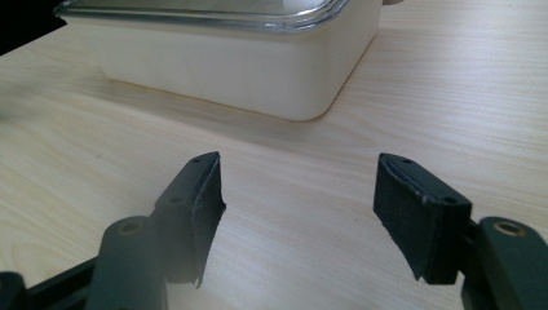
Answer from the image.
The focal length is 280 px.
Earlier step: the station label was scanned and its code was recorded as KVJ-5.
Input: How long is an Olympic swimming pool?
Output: 50 metres
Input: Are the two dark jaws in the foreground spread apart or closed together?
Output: Spread apart
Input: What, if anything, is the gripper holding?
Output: The gripper is not holding anything.
Input: Is the gap between the camera and the surface at <23, 261> smaller than 40 centimetres?
Output: Yes.
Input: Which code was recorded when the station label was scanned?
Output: The recorded code was KVJ-5.
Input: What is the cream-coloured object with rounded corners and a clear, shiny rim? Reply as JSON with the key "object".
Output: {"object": "container"}
